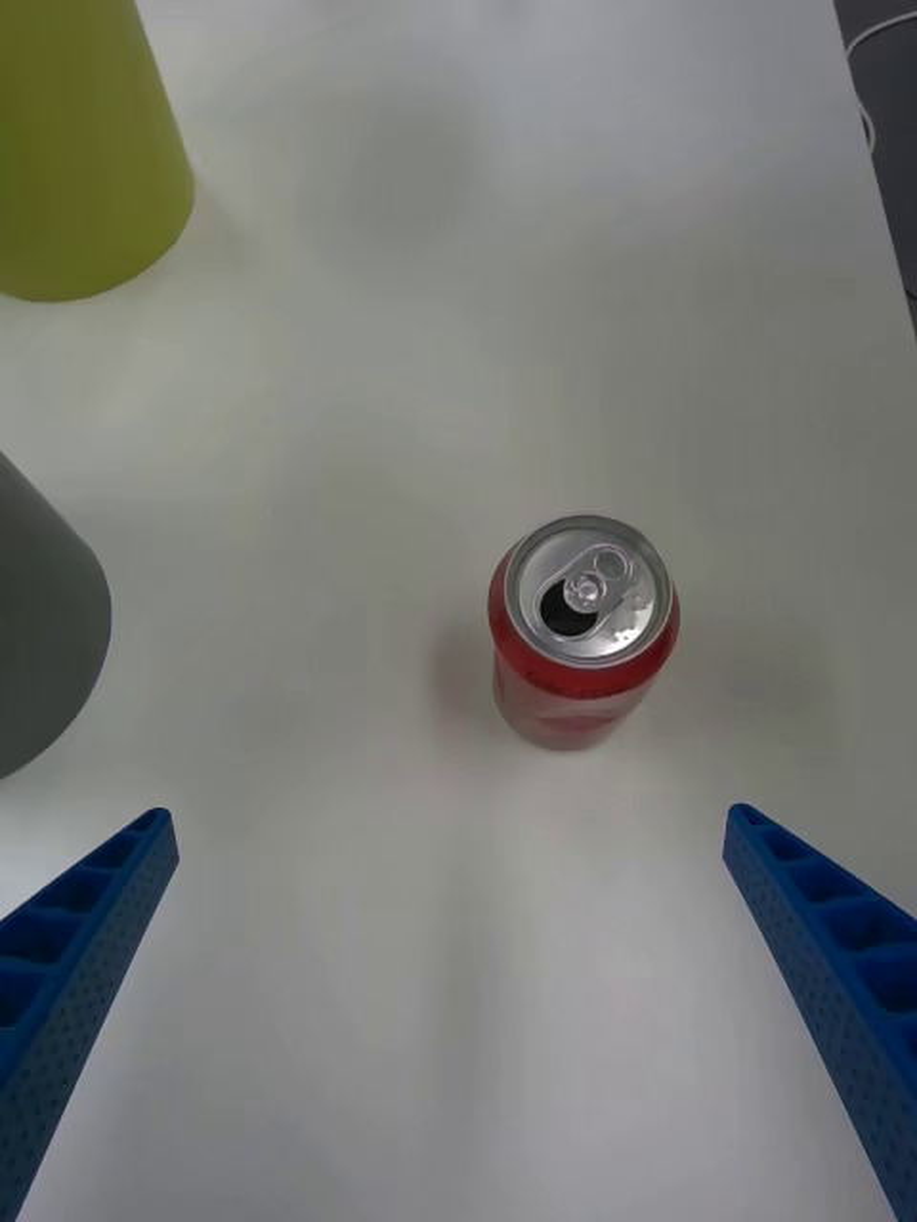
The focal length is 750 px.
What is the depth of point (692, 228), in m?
0.46
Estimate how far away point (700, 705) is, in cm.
35.6
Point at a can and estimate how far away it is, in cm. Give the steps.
Location: (581, 625)
Edge pixels: (494, 638), (676, 625)
Apparent size = sqrt((676 - 494)^2 + (638 - 625)^2) = 182 px
Actual size: about 6.1 cm
Distance from the camera = focal length * actual size / apparent size = 750 * 6.1 / 182 = 25.1 cm
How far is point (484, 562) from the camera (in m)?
0.39
